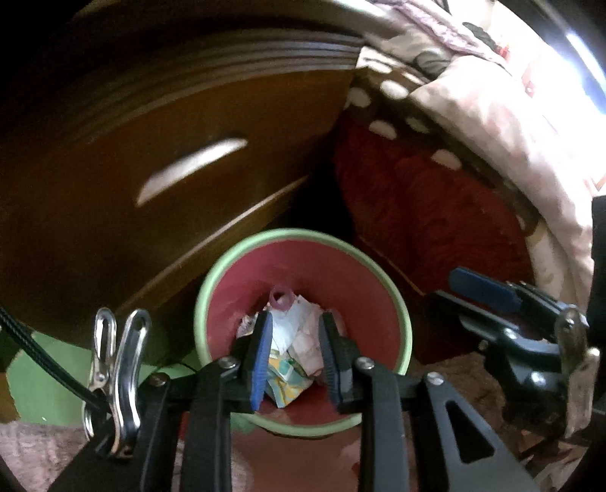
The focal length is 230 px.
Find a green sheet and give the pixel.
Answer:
(34, 375)

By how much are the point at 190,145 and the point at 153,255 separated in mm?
100

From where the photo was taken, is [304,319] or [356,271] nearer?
[356,271]

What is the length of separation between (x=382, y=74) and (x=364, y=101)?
4.3 centimetres

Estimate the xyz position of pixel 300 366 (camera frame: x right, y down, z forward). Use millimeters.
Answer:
(10, 182, 360)

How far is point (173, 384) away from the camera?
6.9 centimetres

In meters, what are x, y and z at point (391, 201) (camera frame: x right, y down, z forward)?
(0.128, -0.074, 0.282)

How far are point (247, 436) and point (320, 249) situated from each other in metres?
0.38

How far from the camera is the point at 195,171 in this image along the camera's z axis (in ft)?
0.49

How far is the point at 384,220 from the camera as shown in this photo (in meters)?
0.31

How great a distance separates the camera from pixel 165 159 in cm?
12.2

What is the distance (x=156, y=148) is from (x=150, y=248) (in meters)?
0.09

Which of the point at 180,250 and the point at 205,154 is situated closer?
the point at 205,154

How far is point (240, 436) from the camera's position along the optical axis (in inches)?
13.59

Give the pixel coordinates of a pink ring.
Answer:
[281, 299]

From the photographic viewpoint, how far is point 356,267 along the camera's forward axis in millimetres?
309

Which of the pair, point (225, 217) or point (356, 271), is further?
point (356, 271)

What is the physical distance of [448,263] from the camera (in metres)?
0.27

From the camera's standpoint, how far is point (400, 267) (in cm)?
33.9
